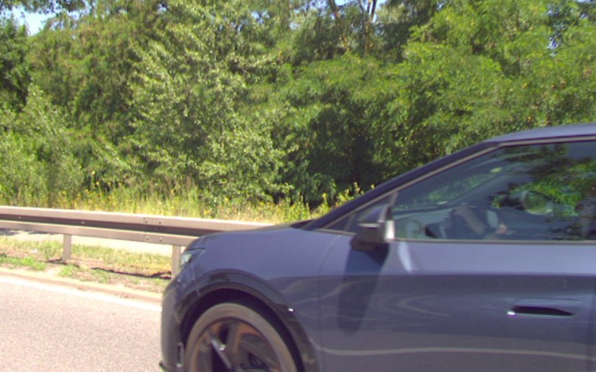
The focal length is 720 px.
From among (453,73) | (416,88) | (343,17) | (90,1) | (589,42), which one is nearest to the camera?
(90,1)

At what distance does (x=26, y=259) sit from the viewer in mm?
9064

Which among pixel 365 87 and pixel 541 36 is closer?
pixel 541 36

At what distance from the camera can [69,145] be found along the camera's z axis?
20.0m

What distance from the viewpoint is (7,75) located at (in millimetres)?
37645

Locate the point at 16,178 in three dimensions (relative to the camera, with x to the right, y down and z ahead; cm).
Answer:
(-878, -22, 2149)

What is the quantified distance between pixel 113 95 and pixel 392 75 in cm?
1583

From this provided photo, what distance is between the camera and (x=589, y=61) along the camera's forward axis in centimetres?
1412

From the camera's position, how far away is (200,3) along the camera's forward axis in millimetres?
18643

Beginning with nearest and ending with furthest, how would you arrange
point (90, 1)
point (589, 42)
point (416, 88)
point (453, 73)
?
1. point (90, 1)
2. point (589, 42)
3. point (453, 73)
4. point (416, 88)

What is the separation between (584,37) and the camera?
16.1 m

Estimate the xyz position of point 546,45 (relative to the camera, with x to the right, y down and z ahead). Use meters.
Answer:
(5.52, -3.09, 16.79)

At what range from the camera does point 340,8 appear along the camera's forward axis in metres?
25.3

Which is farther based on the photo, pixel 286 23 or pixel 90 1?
pixel 286 23

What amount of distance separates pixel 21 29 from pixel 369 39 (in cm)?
2314

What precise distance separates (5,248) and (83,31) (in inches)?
689

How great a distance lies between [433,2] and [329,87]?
14.2 ft

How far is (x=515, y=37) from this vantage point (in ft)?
56.4

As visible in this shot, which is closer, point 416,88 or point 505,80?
point 505,80

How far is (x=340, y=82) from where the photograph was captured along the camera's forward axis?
62.8 feet

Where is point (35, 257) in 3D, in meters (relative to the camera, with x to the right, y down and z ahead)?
(-3.74, 0.99, 9.89)

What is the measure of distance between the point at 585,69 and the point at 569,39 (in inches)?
111

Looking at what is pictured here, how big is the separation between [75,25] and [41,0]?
16.2 meters
